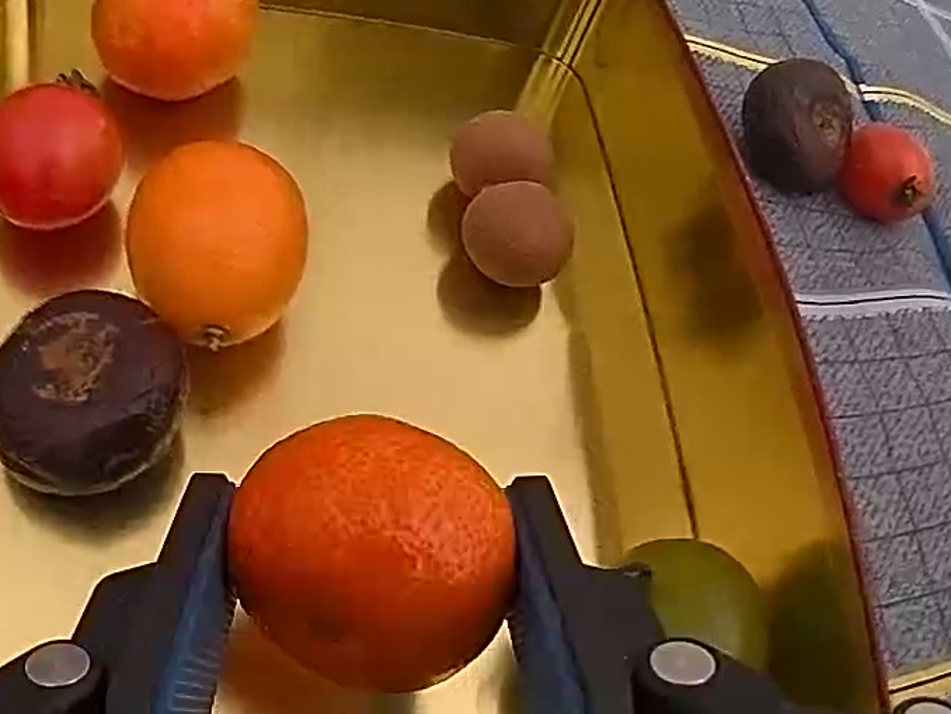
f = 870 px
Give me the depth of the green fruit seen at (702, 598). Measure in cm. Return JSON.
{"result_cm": 12.6}
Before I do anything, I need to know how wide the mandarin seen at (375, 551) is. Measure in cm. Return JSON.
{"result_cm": 3.4}
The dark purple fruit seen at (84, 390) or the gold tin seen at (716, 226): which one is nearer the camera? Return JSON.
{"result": "dark purple fruit"}
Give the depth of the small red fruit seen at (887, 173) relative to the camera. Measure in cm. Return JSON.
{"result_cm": 23.3}
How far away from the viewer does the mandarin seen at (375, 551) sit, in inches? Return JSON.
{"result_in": 3.7}
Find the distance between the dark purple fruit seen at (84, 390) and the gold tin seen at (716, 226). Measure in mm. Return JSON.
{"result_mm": 128}
